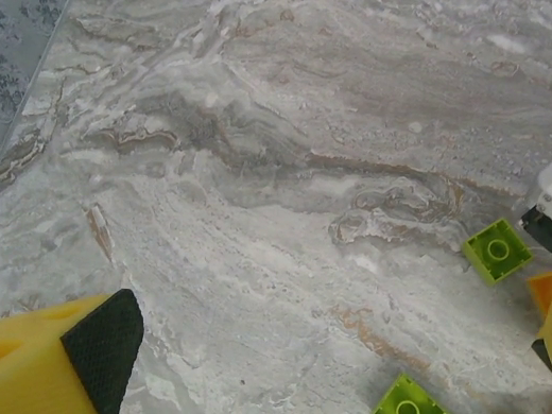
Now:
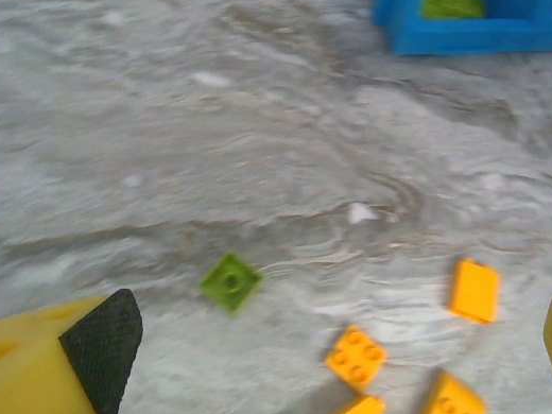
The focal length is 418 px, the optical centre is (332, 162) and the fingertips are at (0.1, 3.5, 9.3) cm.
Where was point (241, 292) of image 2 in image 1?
[504, 264]
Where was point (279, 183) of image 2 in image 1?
out of view
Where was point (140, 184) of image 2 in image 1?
[423, 131]
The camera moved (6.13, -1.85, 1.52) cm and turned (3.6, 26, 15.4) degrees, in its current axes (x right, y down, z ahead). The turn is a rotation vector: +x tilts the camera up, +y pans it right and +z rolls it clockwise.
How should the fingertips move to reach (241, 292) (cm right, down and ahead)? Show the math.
Same point in image 1: (504, 264)
Lens distortion: small
Without the rotation = (504, 264) rotated by (-3.6, -26, -15.4) degrees = (331, 261)
Disparity in x = 331 - 241 = 90 px
Pixels from centre = 331 - 332 = -1 px
Depth = (focal length * move right - pixels from centre * move ahead) / disparity = (418 * 6.13 - (-1) * 1.52) / 90 = (2562.34 - (-1.52)) / 90 = 2563.86 / 90 = 28.5 cm
Right of the camera = (x - centre x) * depth / focal length = (241 - 332) * 28.5 / 418 = -6.2 cm
Down from the camera = (y - centre y) * depth / focal length = (292 - 162) * 28.5 / 418 = 8.9 cm
From the fingertips = (right, down, depth) - fingertips = (-6.2, 8.9, 28.5) - (0.1, 3.5, 9.3) = (-6.3, 5.4, 19.2) cm
If I closed now, would that point be between the fingertips? no
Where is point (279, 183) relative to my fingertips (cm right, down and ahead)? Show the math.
Same point in image 1: out of view, so can't triangulate
Estimated depth: about 34.0 cm
Right of the camera = (x - centre x) * depth / focal length = (279 - 332) * 34.0 / 418 = -4.3 cm
Down from the camera = (y - centre y) * depth / focal length = (183 - 162) * 34.0 / 418 = 1.7 cm
From the fingertips = (right, down, depth) - fingertips = (-4.3, 1.7, 34.0) - (0.1, 3.5, 9.3) = (-4.4, -1.8, 24.7) cm
If I closed now, would that point be between the fingertips? no
